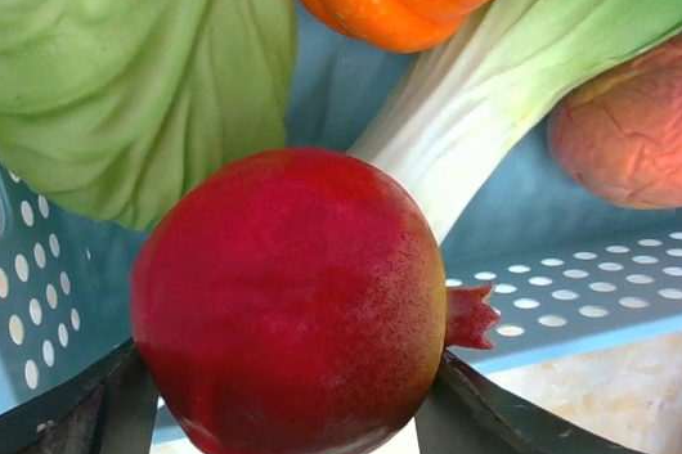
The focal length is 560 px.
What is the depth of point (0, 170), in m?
0.169
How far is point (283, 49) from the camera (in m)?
0.155
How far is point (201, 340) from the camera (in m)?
0.109
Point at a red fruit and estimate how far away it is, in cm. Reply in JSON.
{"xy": [299, 317], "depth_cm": 10.4}
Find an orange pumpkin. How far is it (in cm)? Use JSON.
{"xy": [396, 10], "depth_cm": 14.5}
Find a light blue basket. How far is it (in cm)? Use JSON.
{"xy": [613, 275], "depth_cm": 20.9}
